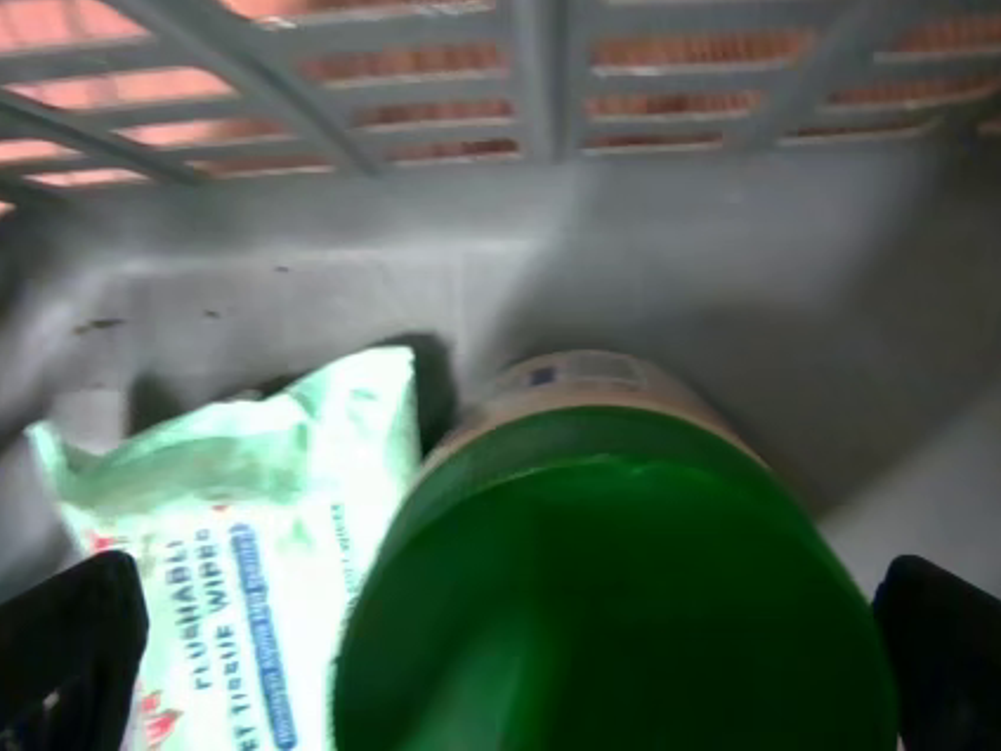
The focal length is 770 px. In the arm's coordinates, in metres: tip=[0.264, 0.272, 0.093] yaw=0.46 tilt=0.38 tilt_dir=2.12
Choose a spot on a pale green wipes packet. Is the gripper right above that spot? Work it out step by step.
Pale green wipes packet: at (246, 494)
Where the gripper would land: (493, 598)
Gap right in the picture ≈ -0.048 m
Gap up in the picture ≈ -0.003 m
Picture right, in the arm's axes = (cos(yaw), sin(yaw)) = (cos(0.46), sin(0.46)) = (0.896, 0.444)
Picture up, in the arm's axes = (-sin(yaw), cos(yaw)) = (-0.444, 0.896)
Move = gap right * picture right + gap up * picture up = -0.048 * (0.896, 0.444) + (-0.003) * (-0.444, 0.896) = (-0.042, -0.024) m
New position = tip + move = (0.264, 0.272) + (-0.042, -0.024) = (0.222, 0.248) m
Distance to move = sqrt((-0.042)^2 + (-0.024)^2) = 0.048 m
Lined up (within 0.02 m)? 0.048 >= 0.02, so no
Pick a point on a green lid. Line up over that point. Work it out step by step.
Green lid: at (615, 605)
Where the gripper would land: (493, 598)
Gap right in the picture ≈ 0.013 m
Gap up in the picture ≈ 0.008 m
Picture right, in the arm's axes = (cos(yaw), sin(yaw)) = (cos(0.46), sin(0.46)) = (0.896, 0.444)
Picture up, in the arm's axes = (-sin(yaw), cos(yaw)) = (-0.444, 0.896)
Move = gap right * picture right + gap up * picture up = 0.013 * (0.896, 0.444) + 0.008 * (-0.444, 0.896) = (0.008, 0.013) m
New position = tip + move = (0.264, 0.272) + (0.008, 0.013) = (0.272, 0.285) m
Distance to move = sqrt(0.008^2 + 0.013^2) = 0.015 m
Lined up before moving (within 0.02 m)? 0.015 < 0.02, so yes
